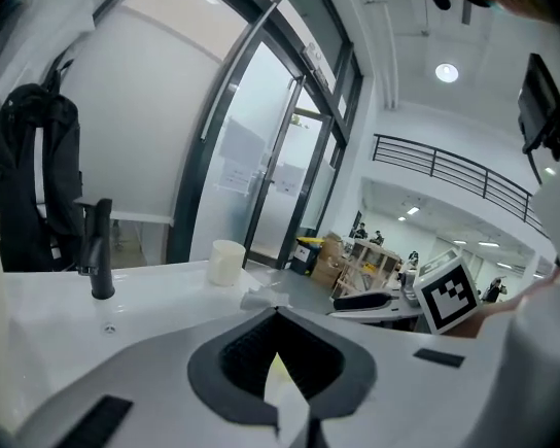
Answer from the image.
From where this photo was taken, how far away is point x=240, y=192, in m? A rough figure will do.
1.36
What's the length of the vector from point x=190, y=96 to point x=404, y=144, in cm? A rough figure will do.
458
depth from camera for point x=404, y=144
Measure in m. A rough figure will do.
3.16
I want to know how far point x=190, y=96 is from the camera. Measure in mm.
757
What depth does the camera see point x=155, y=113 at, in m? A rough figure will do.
0.65
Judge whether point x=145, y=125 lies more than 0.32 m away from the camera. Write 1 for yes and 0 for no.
1
